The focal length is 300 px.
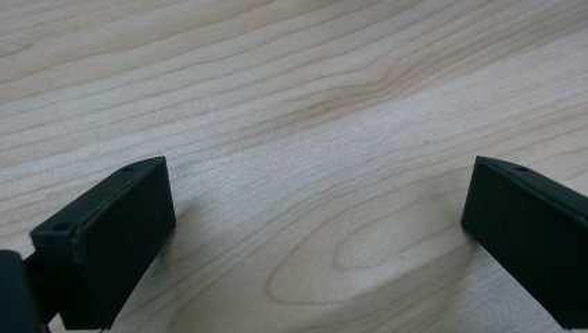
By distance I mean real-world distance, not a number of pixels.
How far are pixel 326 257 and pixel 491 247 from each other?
0.058 metres

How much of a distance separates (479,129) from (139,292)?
0.165 meters

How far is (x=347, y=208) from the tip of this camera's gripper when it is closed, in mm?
26

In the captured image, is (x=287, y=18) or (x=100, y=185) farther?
(x=287, y=18)

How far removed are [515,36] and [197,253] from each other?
0.718 ft

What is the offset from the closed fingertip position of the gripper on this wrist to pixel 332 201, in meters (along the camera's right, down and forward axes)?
(0.007, 0.009, 0.020)

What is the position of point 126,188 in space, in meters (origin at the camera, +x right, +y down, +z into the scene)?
(-0.041, 0.005, 0.074)

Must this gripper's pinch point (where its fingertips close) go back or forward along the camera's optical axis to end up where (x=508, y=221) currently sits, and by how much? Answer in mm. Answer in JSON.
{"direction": "back", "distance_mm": 33}

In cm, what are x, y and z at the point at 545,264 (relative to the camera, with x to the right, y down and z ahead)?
(5.9, 2.3, 6.9)

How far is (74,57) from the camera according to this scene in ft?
0.544

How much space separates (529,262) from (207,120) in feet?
0.443

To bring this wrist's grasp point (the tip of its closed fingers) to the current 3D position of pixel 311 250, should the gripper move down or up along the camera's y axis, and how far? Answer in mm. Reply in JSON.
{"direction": "down", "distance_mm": 28}

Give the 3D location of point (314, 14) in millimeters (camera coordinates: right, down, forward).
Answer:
(13, -94, 186)

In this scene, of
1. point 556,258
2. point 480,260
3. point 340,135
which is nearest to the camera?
point 556,258

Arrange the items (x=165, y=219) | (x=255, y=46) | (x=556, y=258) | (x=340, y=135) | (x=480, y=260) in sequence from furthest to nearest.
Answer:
(x=255, y=46)
(x=340, y=135)
(x=480, y=260)
(x=165, y=219)
(x=556, y=258)

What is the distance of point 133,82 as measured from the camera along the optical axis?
0.522 feet

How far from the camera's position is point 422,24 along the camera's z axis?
0.185 m

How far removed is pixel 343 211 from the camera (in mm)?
131

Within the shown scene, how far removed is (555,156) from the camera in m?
0.146

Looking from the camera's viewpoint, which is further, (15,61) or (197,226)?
(15,61)

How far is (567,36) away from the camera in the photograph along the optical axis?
0.184 m

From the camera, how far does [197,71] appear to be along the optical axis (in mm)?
163

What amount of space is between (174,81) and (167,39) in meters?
0.033

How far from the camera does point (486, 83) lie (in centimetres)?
16.6

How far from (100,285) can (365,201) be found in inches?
3.99

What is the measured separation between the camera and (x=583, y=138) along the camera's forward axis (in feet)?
0.497

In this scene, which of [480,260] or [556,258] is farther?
[480,260]
